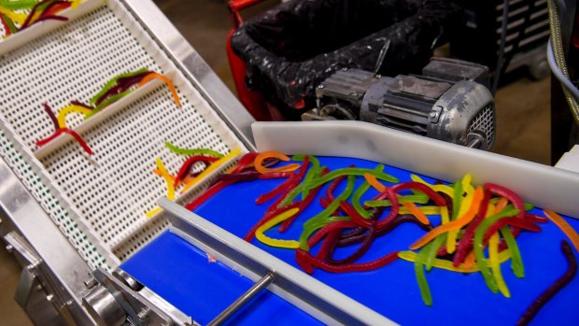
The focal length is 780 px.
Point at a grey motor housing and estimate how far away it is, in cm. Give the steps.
Position in the image: (415, 101)
Endpoints: (316, 93), (493, 106)
Size in pixels = √((493 − 316)² + (106 − 93)²) = 177 px
Real size ≈ 34.0 cm
Distance from the camera = focal length × real size / size in pixels = 780 × 34.0 / 177 = 149.8 cm
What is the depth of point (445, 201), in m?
1.367
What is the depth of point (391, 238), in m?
1.350
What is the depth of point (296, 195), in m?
1.479
